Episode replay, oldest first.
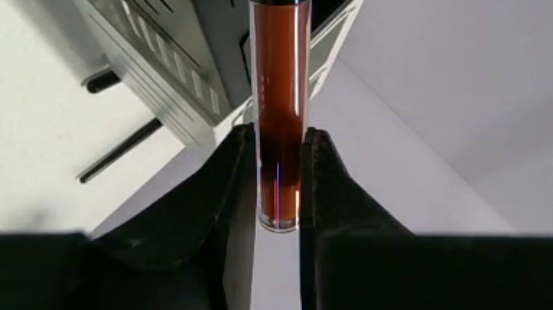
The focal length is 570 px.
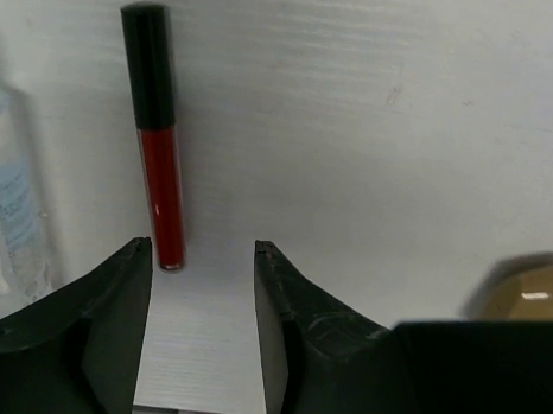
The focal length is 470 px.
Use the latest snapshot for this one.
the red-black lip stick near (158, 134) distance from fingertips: 4.1 centimeters.
